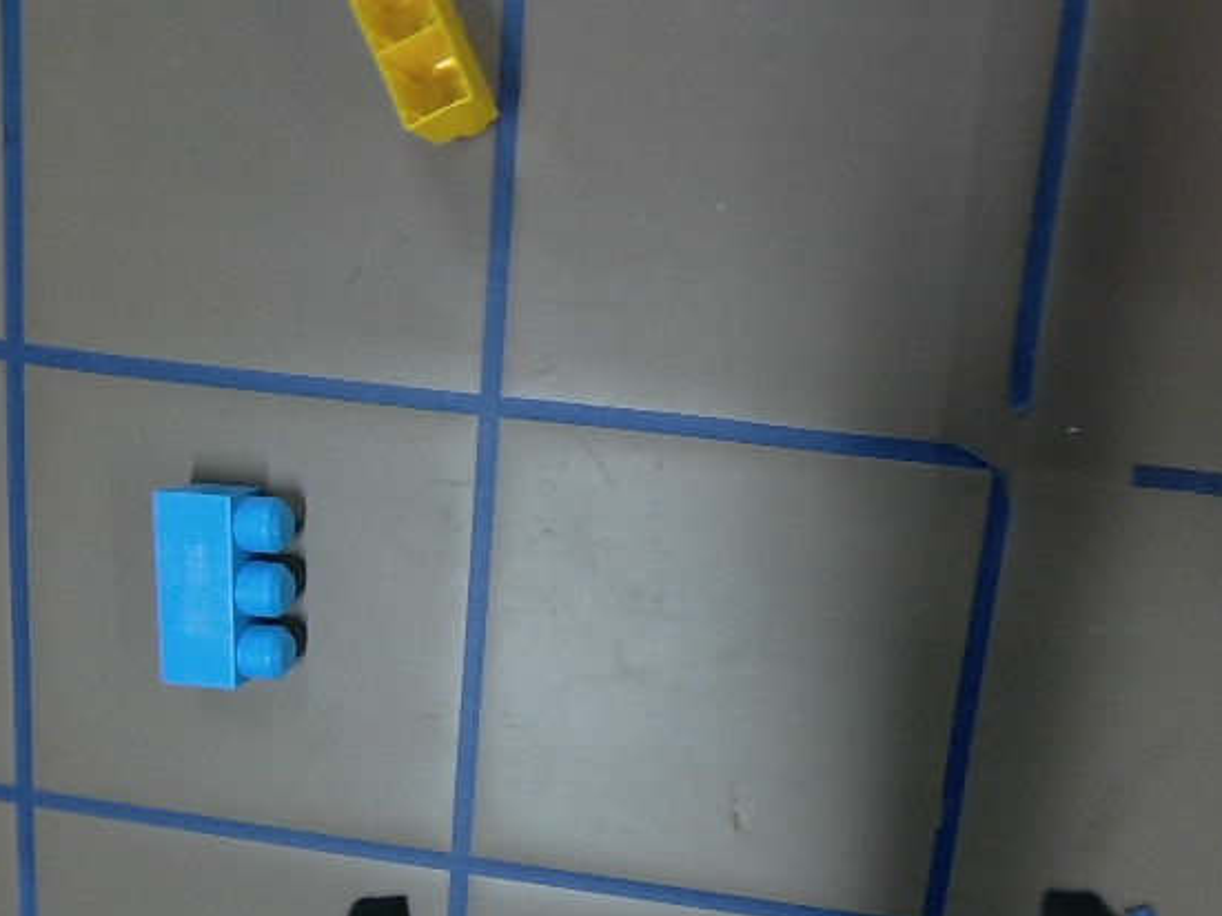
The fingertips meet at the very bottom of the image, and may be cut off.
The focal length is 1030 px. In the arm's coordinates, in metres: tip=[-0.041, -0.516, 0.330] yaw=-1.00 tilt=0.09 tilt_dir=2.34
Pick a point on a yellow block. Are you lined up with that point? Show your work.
Yellow block: pixel (420, 49)
Going straight down, the gripper lands at: (745, 564)
Error right in the image ≈ -0.129 m
Error up in the image ≈ 0.222 m
Image right, in the arm's axes = (cos(yaw), sin(yaw)) = (cos(-1.00), sin(-1.00)) = (0.540, -0.841)
Image up, in the arm's axes = (-sin(yaw), cos(yaw)) = (0.841, 0.540)
Move = error right * image right + error up * image up = -0.129 * (0.540, -0.841) + 0.222 * (0.841, 0.540) = (0.117, 0.228) m
Goal = tip + move = (-0.041, -0.516) + (0.117, 0.228) = (0.076, -0.288) m
Distance to move = sqrt(0.117^2 + 0.228^2) = 0.256 m
Lined up (within 0.02 m)? 0.256 >= 0.02, so no
